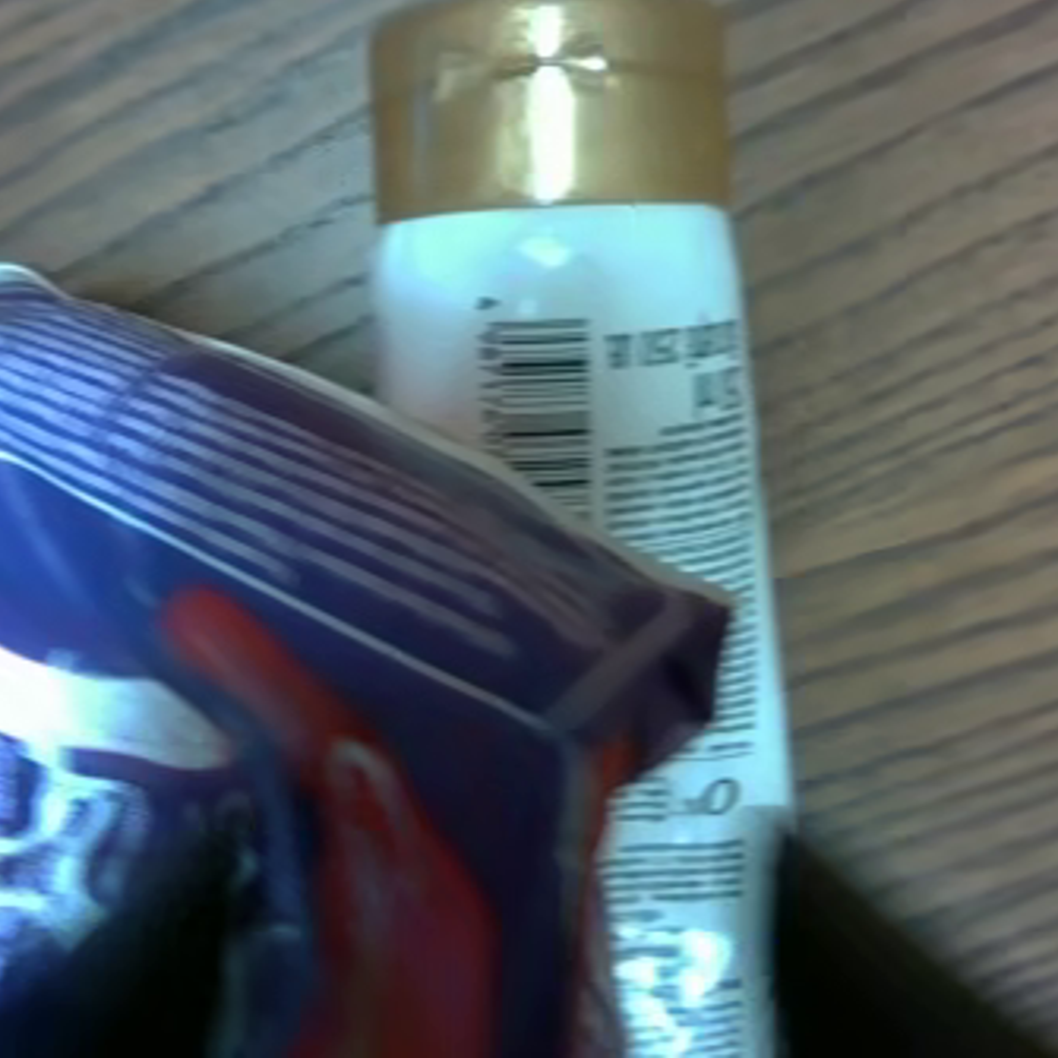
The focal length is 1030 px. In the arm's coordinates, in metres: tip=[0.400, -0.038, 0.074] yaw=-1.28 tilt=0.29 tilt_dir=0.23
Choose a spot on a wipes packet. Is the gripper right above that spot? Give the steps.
Wipes packet: at (168, 614)
Spot straight below the gripper: (486, 627)
Offset right in the image ≈ -0.027 m
Offset up in the image ≈ 0.024 m
Image right, in the arm's axes = (cos(yaw), sin(yaw)) = (cos(-1.28), sin(-1.28)) = (0.287, -0.958)
Image up, in the arm's axes = (-sin(yaw), cos(yaw)) = (0.958, 0.287)
Move = offset right × image right + offset up × image up = -0.027 × (0.287, -0.958) + 0.024 × (0.958, 0.287) = (0.015, 0.033) m
New position = tip + move = (0.400, -0.038) + (0.015, 0.033) = (0.415, -0.005) m
Distance to move = √(0.015² + 0.033²) = 0.036 m
Lined up (within 0.02 m)? 0.036 ≥ 0.02, so no
